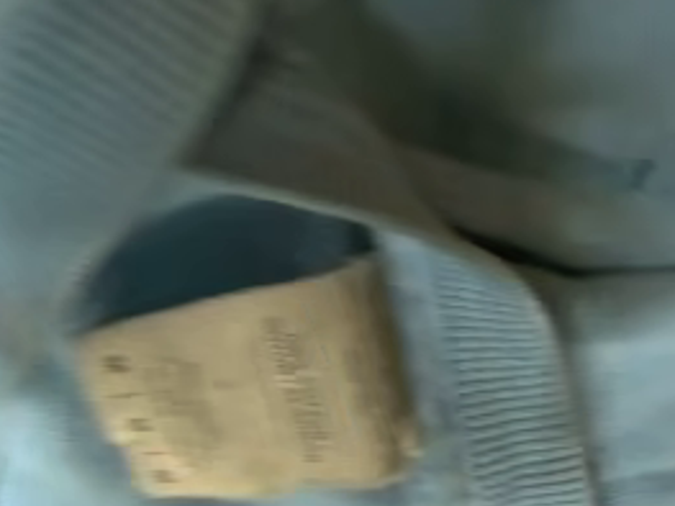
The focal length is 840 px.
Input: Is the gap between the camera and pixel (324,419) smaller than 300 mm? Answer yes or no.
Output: Yes
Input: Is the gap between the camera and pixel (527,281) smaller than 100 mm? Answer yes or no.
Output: No
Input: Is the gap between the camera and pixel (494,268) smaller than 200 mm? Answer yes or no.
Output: Yes
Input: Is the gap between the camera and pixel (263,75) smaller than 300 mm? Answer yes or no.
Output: Yes
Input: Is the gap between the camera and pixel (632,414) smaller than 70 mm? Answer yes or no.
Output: No
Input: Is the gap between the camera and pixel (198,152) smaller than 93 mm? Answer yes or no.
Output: No
